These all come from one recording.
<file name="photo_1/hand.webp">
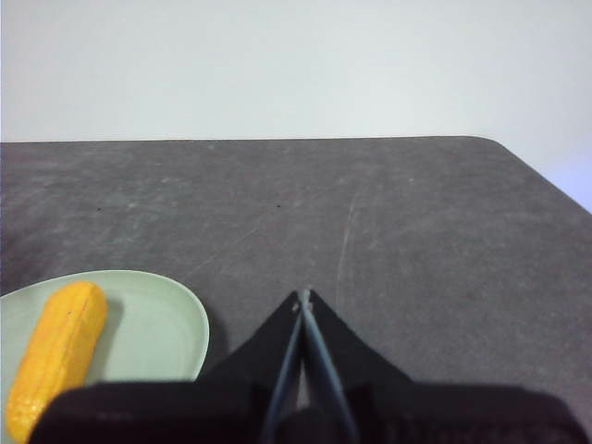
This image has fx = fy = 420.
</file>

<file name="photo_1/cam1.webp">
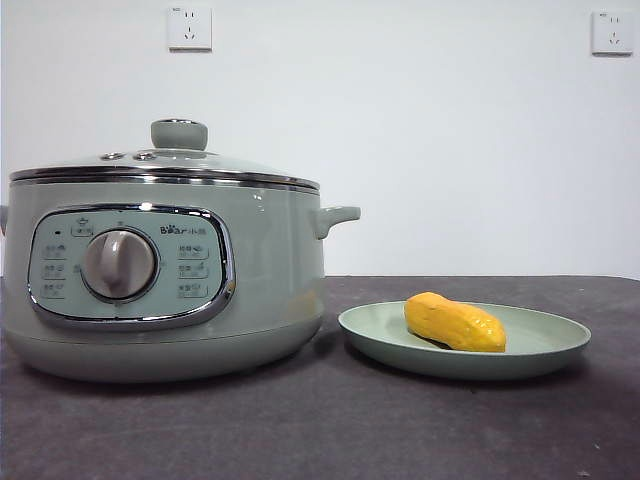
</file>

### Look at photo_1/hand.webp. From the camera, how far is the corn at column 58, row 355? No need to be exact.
0.26 m

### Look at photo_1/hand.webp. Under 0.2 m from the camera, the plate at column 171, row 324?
No

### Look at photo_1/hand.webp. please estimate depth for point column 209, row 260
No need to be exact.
0.42 m

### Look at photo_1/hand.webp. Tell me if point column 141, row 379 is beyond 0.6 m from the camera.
No

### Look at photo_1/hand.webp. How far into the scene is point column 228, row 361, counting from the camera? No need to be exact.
0.09 m

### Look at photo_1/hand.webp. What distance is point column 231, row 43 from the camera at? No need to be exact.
0.71 m

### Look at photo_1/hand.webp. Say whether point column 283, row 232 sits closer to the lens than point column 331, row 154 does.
Yes

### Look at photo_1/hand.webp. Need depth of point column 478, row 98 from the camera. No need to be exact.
0.74 m

